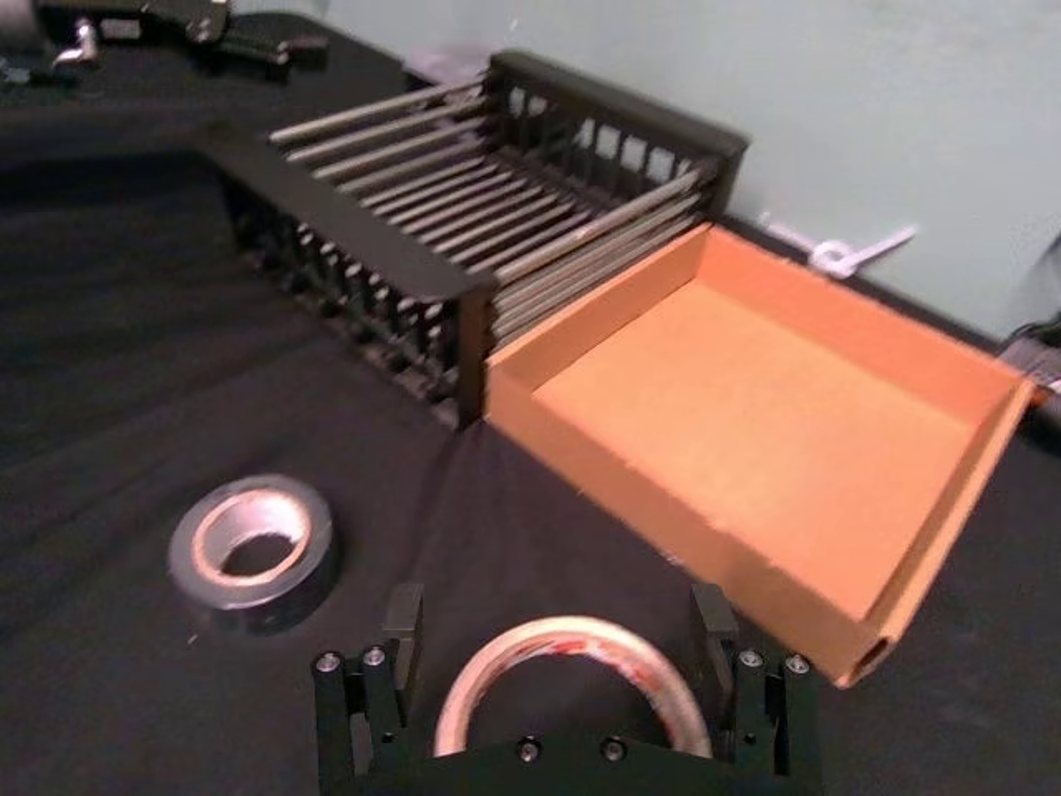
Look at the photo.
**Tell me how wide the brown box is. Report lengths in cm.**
About 20.2 centimetres

